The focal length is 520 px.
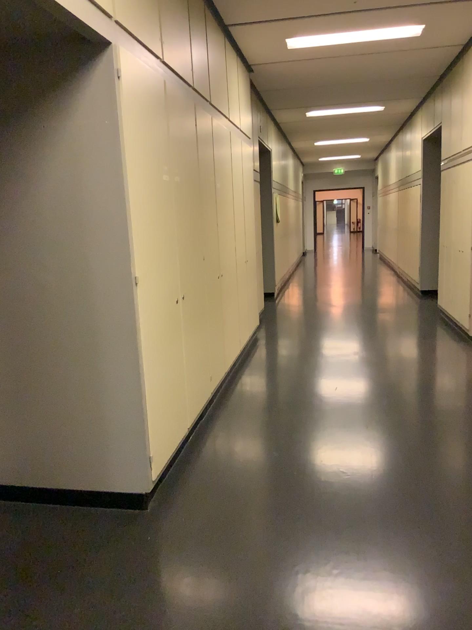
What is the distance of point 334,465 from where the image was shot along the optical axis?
9.63 ft

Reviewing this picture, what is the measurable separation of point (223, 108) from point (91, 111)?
8.04 ft

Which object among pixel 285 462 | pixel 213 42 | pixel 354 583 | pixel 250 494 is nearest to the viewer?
pixel 354 583

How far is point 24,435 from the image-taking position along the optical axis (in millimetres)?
2615

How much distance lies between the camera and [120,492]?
2572 millimetres

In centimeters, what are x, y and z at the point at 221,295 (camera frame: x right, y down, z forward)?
(-11, -10, 428)

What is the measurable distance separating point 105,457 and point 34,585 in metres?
0.63

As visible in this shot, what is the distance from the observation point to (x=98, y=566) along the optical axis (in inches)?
85.2

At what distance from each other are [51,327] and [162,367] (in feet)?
1.96

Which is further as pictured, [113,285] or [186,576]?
[113,285]

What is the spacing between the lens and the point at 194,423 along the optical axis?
3545 millimetres

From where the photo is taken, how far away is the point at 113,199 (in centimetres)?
233

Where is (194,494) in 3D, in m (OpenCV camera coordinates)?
(-0.21, 0.96, 2.70)

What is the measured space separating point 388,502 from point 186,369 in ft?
4.46

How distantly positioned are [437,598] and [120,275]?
1.81 meters

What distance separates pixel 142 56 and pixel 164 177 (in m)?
0.60

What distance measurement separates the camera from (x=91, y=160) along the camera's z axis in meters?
2.30

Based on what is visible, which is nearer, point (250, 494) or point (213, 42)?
point (250, 494)

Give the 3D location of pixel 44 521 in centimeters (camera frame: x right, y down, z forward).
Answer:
(-91, 101, 249)

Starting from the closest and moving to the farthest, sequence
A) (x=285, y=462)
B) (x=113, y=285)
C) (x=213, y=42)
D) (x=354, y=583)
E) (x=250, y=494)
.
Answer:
(x=354, y=583) → (x=113, y=285) → (x=250, y=494) → (x=285, y=462) → (x=213, y=42)

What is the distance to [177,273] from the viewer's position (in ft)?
9.91

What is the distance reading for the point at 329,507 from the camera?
2.51 m
